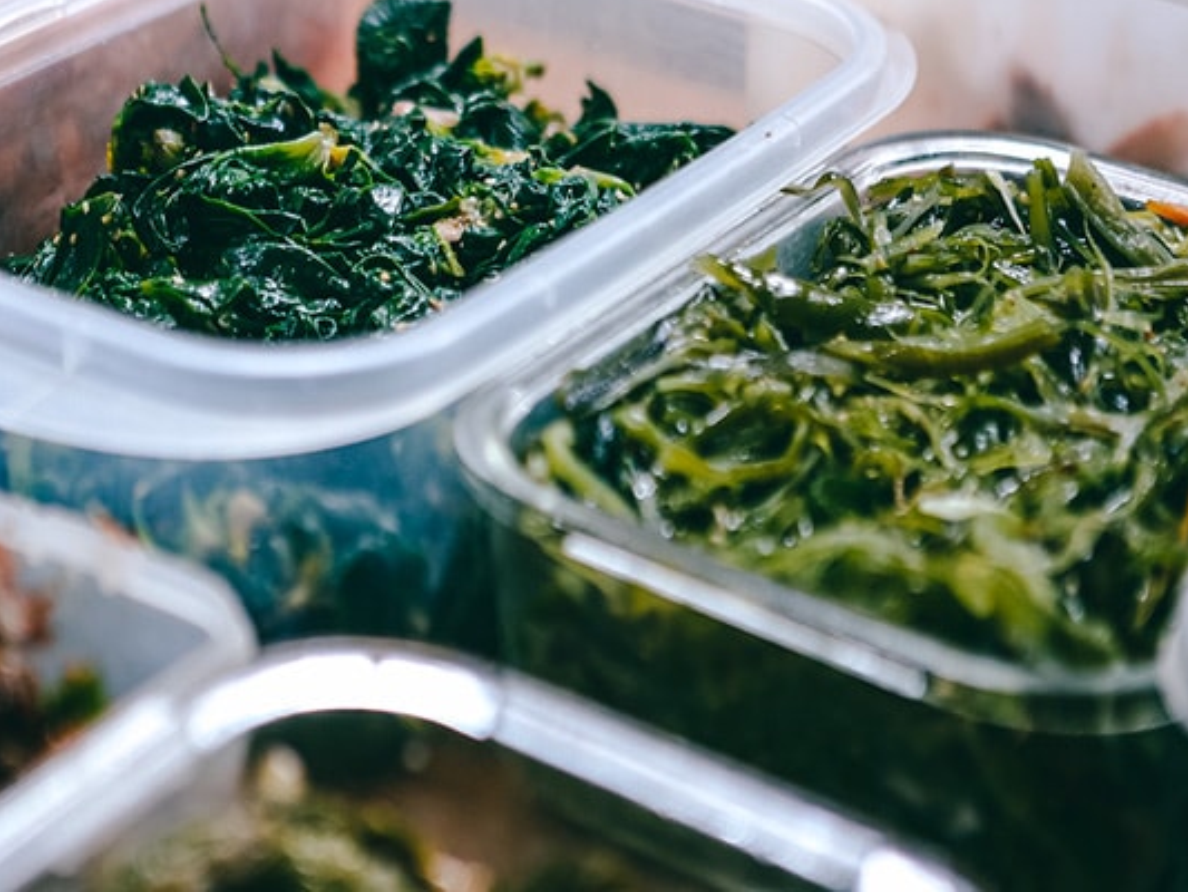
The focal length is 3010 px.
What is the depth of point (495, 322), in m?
0.461
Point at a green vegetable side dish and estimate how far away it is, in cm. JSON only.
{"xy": [342, 188], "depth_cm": 53.1}
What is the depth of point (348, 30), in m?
0.610
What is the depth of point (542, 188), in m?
0.529
